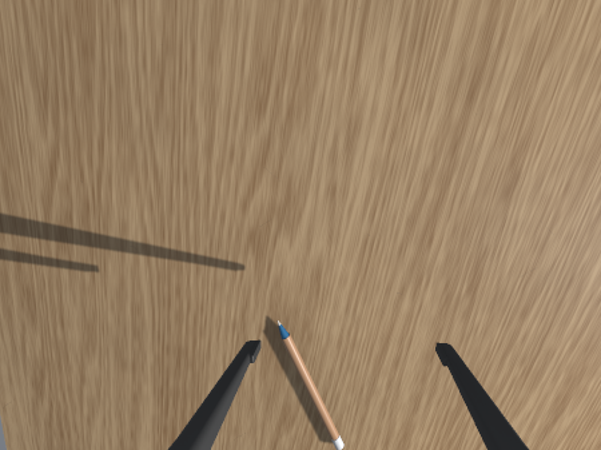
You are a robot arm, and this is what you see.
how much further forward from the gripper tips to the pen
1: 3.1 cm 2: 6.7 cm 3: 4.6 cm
3
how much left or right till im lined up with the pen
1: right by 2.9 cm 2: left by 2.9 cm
2
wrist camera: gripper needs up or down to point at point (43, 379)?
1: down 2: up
1
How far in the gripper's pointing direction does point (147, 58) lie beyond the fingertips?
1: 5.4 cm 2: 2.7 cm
1
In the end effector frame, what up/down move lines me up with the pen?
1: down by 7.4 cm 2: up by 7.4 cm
1
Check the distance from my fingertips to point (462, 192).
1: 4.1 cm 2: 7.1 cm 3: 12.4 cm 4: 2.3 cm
3
